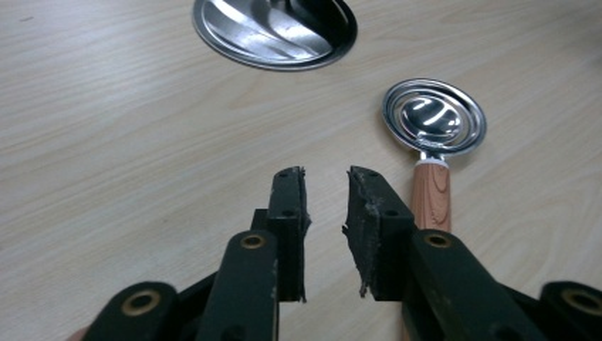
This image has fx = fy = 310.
Prompt: Which of the two, the spot at (51, 245) or the spot at (331, 26), is further from the camera?
Response: spot at (331, 26)

Prompt: Length of the straight line joining the spot at (460, 255) and the scoop at (435, 117)? Report lengths in cm. Leave out the unit.
Response: 19.8

Prompt: depth check: the spot at (460, 255) vs the scoop at (435, 117), which is farther
Response: scoop at (435, 117)

Prompt: I'm wondering how far the spot at (317, 33) is from the spot at (331, 26). Report lengths in cm. Leave out the unit.
Response: 2.0

Prompt: The spot at (317, 33) or the spot at (575, 201), which one's closer?
Response: spot at (575, 201)

Prompt: Give me the range from the camera to the spot at (144, 90). Report lengths in cm. Leave out the unit.
Response: 21.0

Prompt: The spot at (341, 27) — depth? Report lengths in cm. Leave out the unit.
Response: 28.1

